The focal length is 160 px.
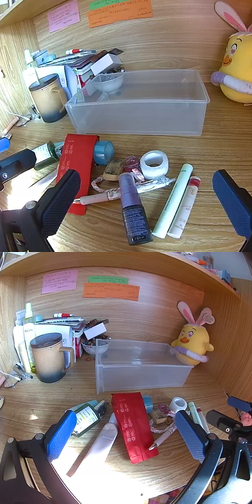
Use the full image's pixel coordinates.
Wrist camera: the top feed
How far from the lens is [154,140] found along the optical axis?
27.5cm

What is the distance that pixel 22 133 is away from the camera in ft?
1.331

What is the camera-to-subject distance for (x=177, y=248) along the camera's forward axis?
0.126 m

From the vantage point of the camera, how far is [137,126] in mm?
283

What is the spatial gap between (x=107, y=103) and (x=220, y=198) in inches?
8.76

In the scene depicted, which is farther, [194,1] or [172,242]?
[194,1]

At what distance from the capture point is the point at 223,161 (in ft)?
0.667

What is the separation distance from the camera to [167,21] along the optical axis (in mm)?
360

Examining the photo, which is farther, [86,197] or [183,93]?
[183,93]

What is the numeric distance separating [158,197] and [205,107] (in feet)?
0.494

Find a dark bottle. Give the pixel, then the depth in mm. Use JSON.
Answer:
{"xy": [133, 210], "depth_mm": 149}

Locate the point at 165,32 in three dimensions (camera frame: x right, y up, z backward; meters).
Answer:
(0.104, 0.269, -0.383)

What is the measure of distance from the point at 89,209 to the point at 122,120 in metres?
0.161

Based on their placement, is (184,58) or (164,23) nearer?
(164,23)

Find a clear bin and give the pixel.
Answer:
(144,116)

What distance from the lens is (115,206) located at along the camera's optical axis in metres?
0.189

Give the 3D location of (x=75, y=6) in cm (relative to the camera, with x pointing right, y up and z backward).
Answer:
(-18.5, 39.7, -39.6)

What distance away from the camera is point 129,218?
14.4cm

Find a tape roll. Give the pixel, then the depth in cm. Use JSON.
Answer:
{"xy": [154, 164], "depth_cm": 22.1}

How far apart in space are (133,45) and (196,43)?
186 mm
